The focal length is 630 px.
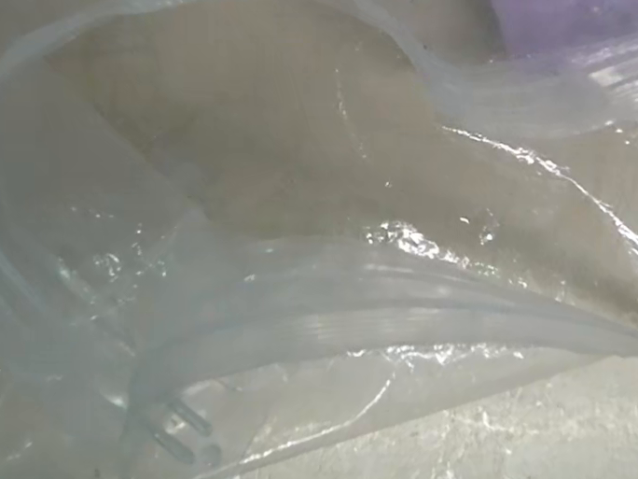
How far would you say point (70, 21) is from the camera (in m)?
0.23

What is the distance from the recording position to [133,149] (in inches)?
8.97

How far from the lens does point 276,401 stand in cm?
23.3

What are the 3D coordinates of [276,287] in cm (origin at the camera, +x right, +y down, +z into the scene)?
(-1.3, 1.5, 22.9)

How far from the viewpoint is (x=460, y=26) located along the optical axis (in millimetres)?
218

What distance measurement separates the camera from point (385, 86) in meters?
0.22

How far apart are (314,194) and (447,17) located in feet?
0.25

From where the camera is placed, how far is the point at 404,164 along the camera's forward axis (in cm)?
22.3

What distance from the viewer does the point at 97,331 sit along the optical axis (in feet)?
0.77

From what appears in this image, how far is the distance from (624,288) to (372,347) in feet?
0.32

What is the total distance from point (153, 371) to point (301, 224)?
0.228 ft

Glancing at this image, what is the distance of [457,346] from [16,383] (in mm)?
153

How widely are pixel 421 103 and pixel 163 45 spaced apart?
0.09 m

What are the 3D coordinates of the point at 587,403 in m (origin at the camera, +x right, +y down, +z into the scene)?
(0.101, 0.057, 0.228)

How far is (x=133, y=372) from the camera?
0.768 feet

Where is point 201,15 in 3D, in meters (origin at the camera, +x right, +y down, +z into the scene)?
(-0.040, -0.075, 0.223)

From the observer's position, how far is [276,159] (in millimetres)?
226

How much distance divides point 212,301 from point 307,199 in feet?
0.15
